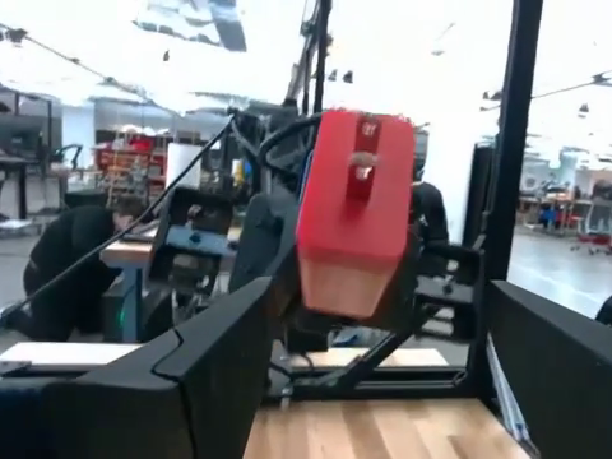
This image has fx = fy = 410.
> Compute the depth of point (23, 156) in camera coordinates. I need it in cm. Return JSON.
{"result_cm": 480.2}
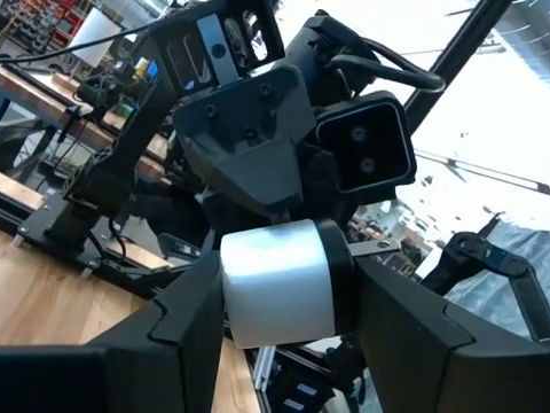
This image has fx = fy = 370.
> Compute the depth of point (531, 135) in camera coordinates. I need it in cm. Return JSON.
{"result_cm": 378.2}
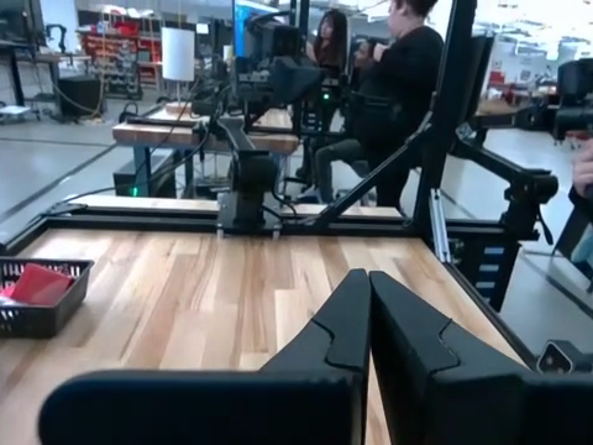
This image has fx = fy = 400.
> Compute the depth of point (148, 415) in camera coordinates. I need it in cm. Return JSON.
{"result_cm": 3.7}
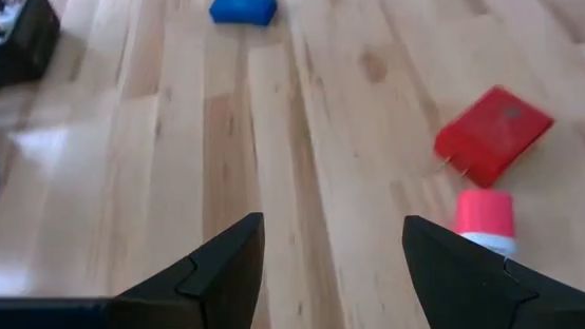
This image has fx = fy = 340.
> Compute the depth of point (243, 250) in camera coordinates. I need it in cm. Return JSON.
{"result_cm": 8.3}
